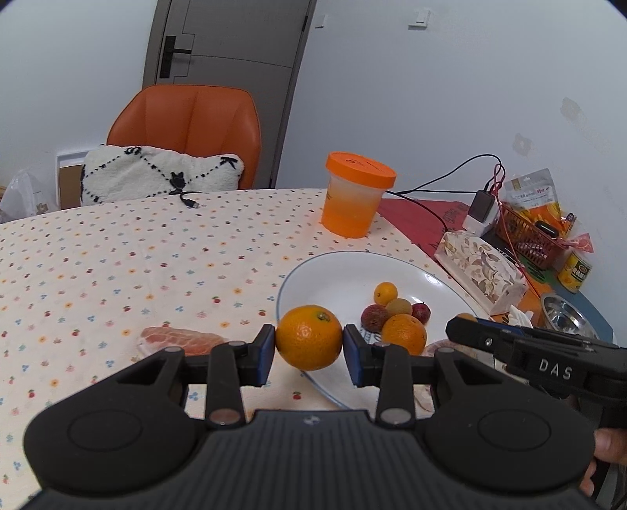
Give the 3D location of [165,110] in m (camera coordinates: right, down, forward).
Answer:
(-0.434, -0.455, 0.712)

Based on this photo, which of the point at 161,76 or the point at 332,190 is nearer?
the point at 332,190

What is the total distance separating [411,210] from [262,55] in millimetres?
1385

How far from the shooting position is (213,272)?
0.974ft

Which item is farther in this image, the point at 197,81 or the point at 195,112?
the point at 197,81

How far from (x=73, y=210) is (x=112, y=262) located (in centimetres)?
17.3

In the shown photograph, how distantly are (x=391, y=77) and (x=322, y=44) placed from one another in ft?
1.953

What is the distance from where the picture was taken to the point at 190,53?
1.129m

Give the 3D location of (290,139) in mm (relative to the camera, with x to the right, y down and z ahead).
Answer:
(-126, -752, 1681)

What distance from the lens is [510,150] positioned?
0.668 m

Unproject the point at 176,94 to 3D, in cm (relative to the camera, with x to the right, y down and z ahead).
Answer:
(-41.3, -51.4, 71.9)

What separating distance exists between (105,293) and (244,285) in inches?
5.76

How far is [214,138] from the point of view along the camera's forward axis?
77.8 centimetres

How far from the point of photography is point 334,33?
1180 millimetres

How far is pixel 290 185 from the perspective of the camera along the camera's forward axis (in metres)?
1.752

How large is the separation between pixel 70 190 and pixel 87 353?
4.826 feet

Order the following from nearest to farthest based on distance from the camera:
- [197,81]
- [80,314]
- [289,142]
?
[80,314]
[197,81]
[289,142]

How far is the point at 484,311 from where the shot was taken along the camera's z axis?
0.334 m

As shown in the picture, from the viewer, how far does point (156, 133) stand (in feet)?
2.381

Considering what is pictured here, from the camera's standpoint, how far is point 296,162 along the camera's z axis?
1656 mm

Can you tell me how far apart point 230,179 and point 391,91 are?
76.0 cm

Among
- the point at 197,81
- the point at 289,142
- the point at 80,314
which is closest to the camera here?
the point at 80,314

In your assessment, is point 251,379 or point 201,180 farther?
point 201,180
